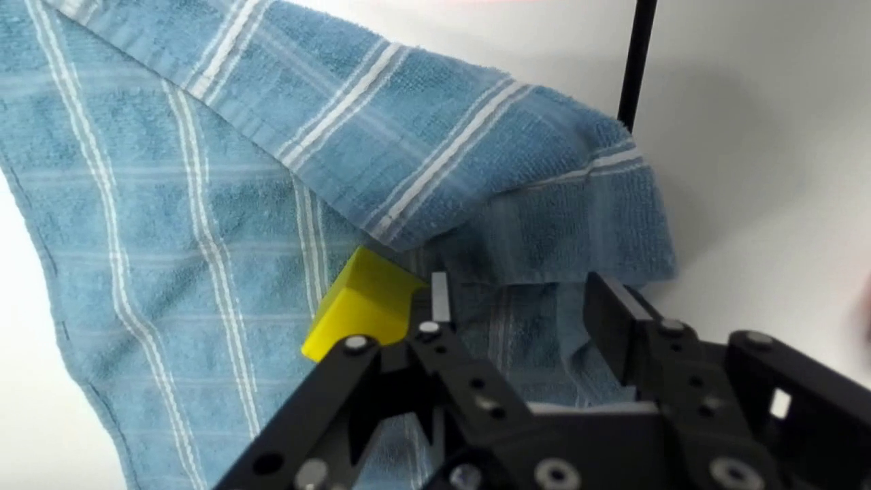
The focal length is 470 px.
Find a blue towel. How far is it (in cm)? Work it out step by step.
Location: (237, 140)
Edge pixels: (34, 244), (669, 244)
Span in the image = 669 - 34 = 635 px
Actual span ≈ 37.5 cm
Distance from the camera = focal length * actual span / span in the image = 470 * 37.5 / 635 = 27.8 cm
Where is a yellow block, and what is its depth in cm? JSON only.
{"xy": [364, 308], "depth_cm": 22.7}
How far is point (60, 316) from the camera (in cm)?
31.0
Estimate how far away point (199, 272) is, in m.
0.292
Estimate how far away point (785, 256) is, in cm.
26.4
